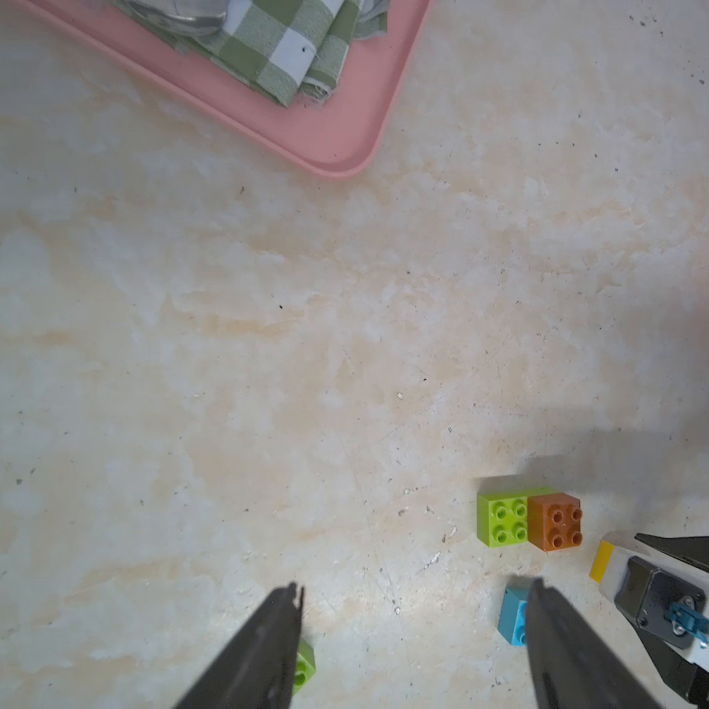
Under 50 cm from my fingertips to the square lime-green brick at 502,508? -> Yes
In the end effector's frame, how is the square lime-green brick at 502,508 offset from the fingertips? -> Right: 7.1 cm, down: 11.9 cm and forward: 14.8 cm
